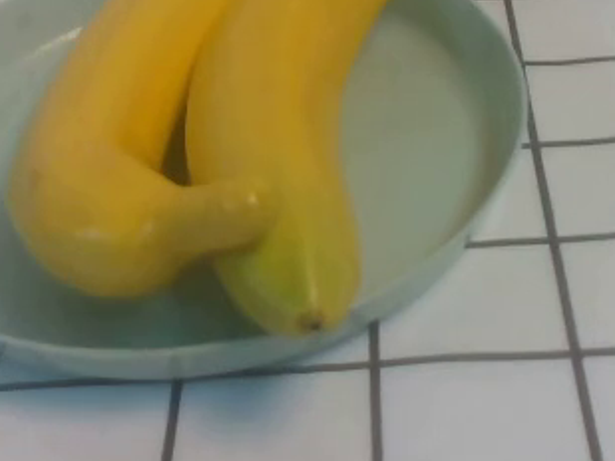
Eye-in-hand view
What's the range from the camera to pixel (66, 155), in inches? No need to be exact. I'd say 12 in.
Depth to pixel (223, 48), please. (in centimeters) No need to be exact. The depth is 32 cm.
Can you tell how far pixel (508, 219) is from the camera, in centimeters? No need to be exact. Approximately 33 cm.
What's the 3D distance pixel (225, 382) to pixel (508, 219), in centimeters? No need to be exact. Best guess: 9 cm.
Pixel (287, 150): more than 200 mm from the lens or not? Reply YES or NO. YES
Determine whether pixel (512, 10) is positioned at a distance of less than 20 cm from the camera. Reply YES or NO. NO
